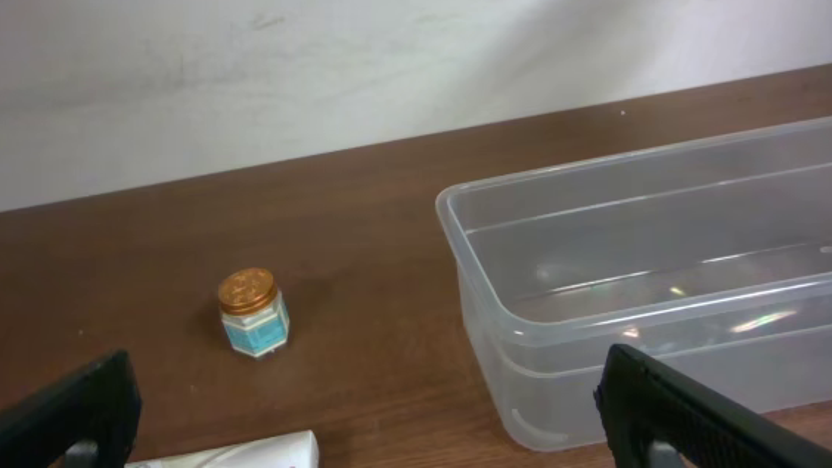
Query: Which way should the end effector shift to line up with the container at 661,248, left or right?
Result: Right.
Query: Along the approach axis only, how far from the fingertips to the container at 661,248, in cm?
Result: Around 22.1 centimetres.
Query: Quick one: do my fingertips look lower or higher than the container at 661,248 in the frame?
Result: Lower.
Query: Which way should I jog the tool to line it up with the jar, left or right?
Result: Left.
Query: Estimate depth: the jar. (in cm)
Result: Around 31.5 centimetres.
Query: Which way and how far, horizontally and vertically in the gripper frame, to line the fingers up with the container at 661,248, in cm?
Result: Right by 20.6 centimetres and down by 10.7 centimetres.
